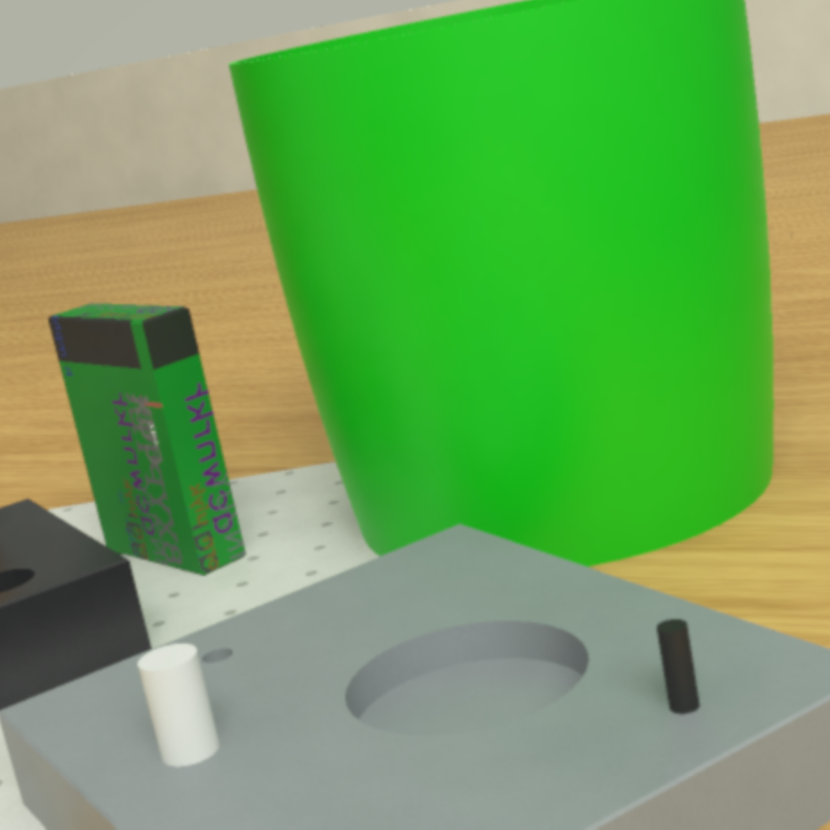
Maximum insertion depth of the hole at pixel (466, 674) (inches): 0.3 in
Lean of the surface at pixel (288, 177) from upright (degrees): 1 degree
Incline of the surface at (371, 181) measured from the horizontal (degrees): 89 degrees
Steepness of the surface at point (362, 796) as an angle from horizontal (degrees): 0 degrees
